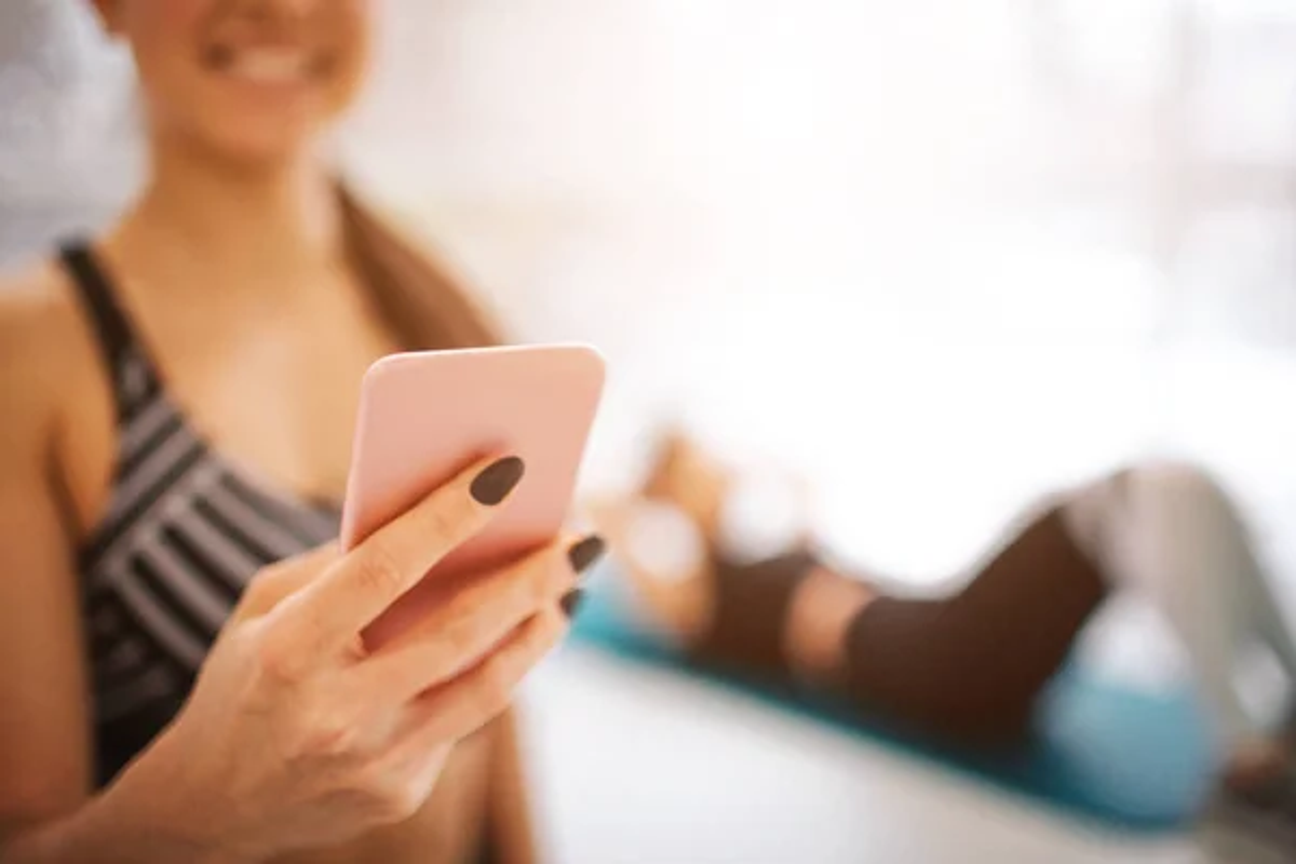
Query: Range to the striped sports bra located at <165, 538> (metres)? Digits only.
Result: 1.26
